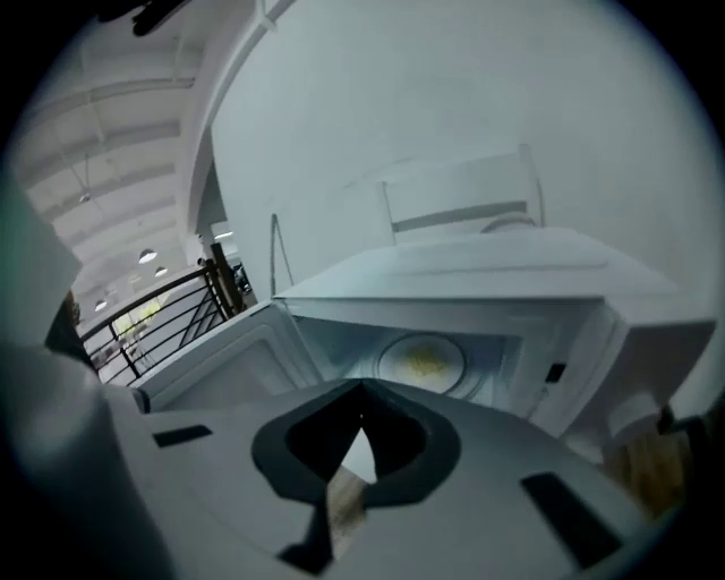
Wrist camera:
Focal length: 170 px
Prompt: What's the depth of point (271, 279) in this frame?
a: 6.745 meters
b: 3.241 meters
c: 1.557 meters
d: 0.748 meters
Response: d

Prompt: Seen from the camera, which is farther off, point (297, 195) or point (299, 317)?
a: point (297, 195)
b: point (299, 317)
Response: a

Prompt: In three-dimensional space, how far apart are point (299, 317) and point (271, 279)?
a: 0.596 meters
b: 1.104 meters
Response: a

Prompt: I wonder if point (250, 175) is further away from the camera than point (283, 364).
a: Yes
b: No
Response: a

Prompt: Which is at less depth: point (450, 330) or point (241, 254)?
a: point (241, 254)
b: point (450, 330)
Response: b

